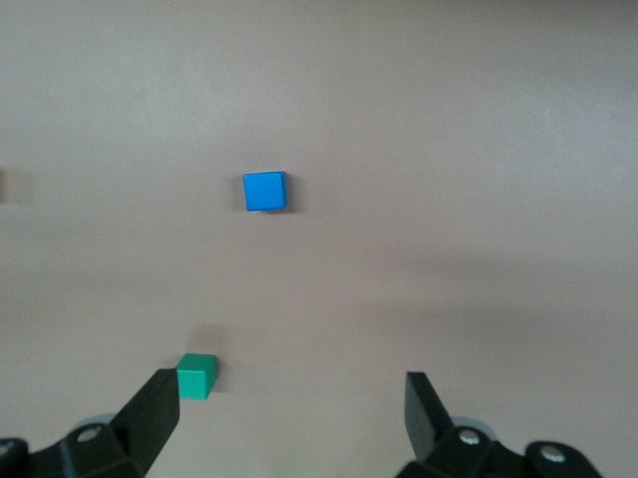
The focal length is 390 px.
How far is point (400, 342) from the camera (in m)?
0.59
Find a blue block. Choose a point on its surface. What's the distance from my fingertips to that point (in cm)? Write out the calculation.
Where the fingertips would meet: pixel (296, 380), depth ≈ 16.4 cm
Blue block: pixel (266, 192), depth ≈ 50.9 cm
Forward = object depth - fingertip depth = 50.9 - 16.4 = 34.5 cm
Right of the fingertips ≈ -6.1 cm
Down from the fingertips ≈ -12.3 cm
Distance = √(forward² + right² + down²) = √(34.5² + (-6.1)² + (-12.3)²) = 37.1 cm
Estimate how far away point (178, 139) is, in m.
0.54
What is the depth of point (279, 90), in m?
0.53
